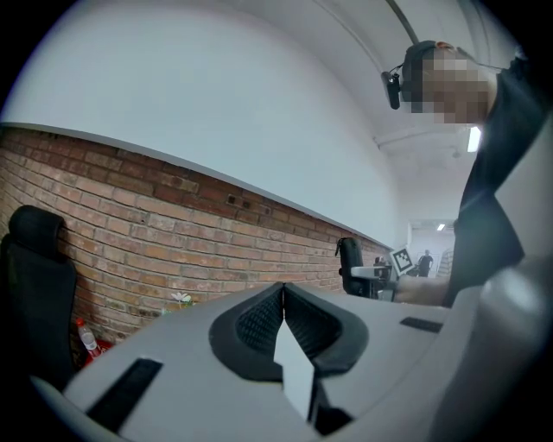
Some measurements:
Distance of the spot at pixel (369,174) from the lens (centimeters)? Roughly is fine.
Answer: 117 cm
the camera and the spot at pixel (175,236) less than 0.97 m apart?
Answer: yes
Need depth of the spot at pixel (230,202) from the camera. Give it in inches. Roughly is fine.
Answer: 23 in
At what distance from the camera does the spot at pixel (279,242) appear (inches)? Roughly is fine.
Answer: 29 in
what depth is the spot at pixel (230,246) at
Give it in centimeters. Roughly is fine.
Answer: 59 cm
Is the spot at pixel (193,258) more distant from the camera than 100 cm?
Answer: no
